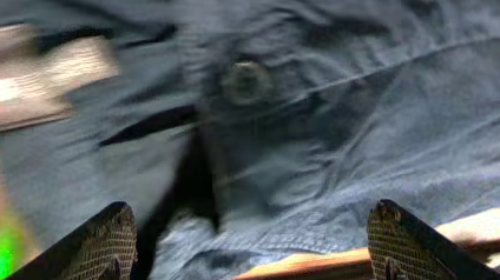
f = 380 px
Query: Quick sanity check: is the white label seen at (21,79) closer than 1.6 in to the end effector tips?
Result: Nope.
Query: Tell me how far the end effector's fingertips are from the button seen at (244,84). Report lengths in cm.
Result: Distance is 8.6 cm.
